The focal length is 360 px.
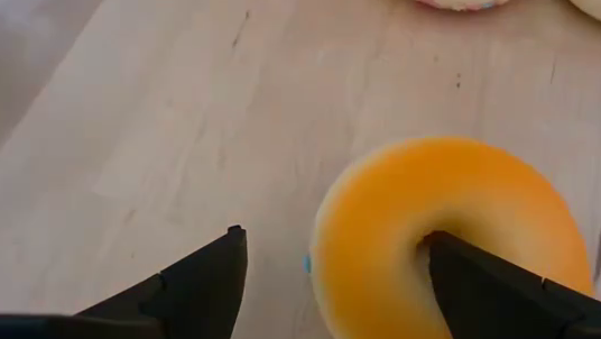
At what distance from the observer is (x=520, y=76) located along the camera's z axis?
0.534 feet

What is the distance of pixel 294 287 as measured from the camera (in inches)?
5.16

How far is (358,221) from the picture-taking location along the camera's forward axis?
0.352 ft

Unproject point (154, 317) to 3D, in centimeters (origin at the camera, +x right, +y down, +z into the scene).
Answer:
(-2.3, 2.3, 5.7)

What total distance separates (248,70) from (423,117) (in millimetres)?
81

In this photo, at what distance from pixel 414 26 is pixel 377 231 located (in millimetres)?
116

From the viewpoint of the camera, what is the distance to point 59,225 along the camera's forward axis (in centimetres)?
14.3

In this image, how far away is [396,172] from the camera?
11.1cm

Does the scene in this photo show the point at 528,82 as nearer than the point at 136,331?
No

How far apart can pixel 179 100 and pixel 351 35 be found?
0.086 meters

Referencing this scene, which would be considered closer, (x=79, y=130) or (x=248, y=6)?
(x=79, y=130)

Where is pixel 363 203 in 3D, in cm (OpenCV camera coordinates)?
(1.9, 1.0, 10.9)

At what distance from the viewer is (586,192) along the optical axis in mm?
141

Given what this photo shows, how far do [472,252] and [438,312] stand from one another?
0.024 meters

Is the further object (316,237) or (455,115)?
(455,115)

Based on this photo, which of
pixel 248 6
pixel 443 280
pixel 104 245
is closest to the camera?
pixel 443 280

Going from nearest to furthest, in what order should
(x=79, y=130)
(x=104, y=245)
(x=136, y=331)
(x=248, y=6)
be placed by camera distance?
(x=136, y=331), (x=104, y=245), (x=79, y=130), (x=248, y=6)

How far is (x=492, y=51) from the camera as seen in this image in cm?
16.9

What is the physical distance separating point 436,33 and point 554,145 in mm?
73

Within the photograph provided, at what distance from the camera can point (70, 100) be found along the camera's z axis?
0.547ft

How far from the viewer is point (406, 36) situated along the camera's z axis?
0.174 meters

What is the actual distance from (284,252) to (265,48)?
0.316 feet

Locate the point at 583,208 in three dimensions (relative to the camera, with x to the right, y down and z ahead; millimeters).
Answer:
(110, 15, 138)
